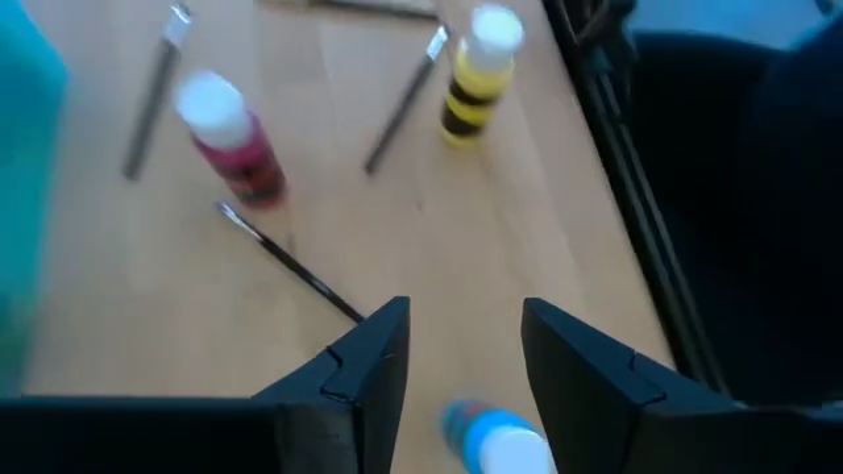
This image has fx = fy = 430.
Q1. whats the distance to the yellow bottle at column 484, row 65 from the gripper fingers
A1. Approximately 17 cm

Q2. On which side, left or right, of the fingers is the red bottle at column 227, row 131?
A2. Left

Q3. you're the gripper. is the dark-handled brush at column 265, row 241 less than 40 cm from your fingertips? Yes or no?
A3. Yes

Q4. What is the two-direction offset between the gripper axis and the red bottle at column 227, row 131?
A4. Left by 10 cm and up by 4 cm

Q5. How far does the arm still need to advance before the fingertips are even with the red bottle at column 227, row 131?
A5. Approximately 10 cm

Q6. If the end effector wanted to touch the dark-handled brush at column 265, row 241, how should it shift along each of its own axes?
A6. Left by 11 cm, down by 4 cm and forward by 16 cm

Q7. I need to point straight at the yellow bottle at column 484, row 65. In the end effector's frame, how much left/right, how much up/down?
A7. Right by 2 cm and up by 7 cm

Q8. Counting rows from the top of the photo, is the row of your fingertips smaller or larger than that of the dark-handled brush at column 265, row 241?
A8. Larger

